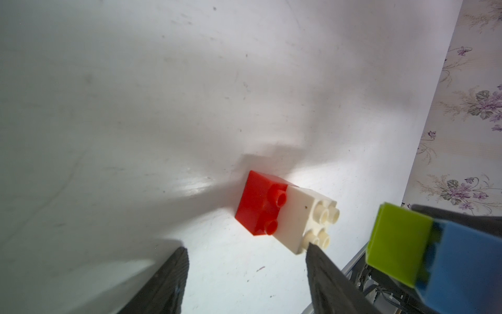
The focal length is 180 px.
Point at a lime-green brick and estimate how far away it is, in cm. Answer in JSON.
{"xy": [394, 245], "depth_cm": 8.5}
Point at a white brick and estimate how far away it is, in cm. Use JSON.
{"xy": [306, 217], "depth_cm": 9.5}
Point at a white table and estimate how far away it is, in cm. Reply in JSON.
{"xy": [122, 109], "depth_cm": 6.2}
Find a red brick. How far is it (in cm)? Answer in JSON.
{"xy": [258, 203], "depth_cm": 10.2}
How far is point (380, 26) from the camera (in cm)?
16.6
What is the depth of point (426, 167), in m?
0.54
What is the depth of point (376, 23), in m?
0.16
